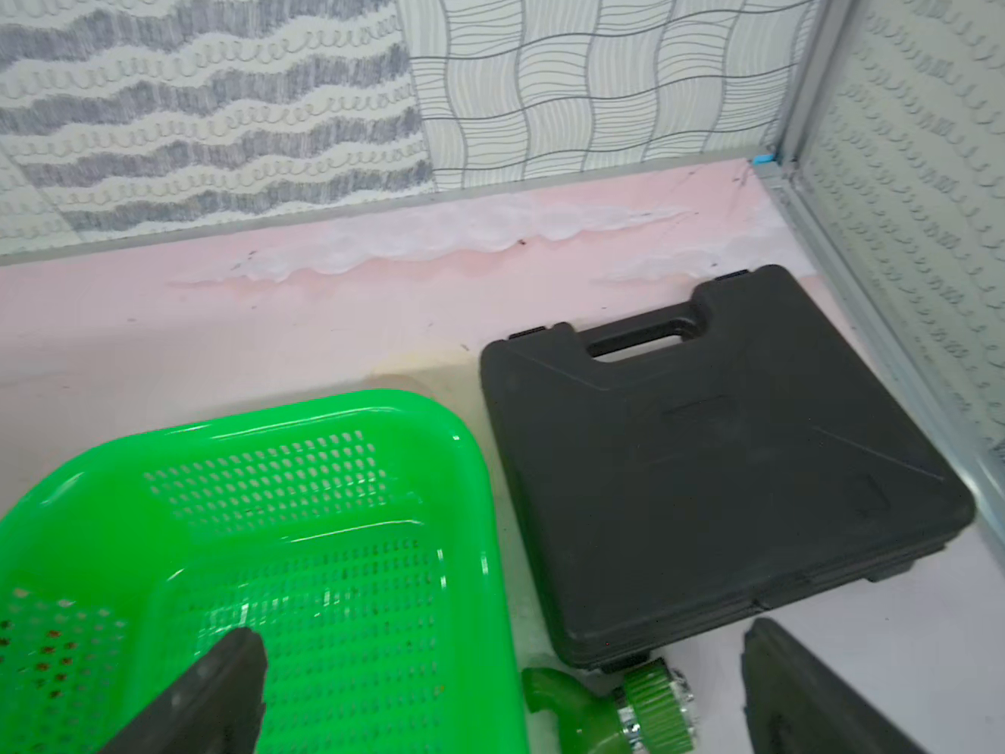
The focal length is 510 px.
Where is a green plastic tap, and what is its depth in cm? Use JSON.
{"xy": [637, 721], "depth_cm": 24.6}
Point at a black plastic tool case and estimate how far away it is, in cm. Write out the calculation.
Location: (727, 477)
Endpoints: (519, 515), (888, 393)
Span in the image = √((888 − 519)² + (515 − 393)²) = 389 px
Physical span ≈ 22.5 cm
Distance = focal length × physical span ÷ span in the image = 510 × 22.5 ÷ 389 = 29.5 cm
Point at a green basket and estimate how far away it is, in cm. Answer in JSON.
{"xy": [303, 522], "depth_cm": 33.8}
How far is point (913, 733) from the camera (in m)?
0.26
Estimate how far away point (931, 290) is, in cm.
42.4
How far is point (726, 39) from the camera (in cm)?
49.0
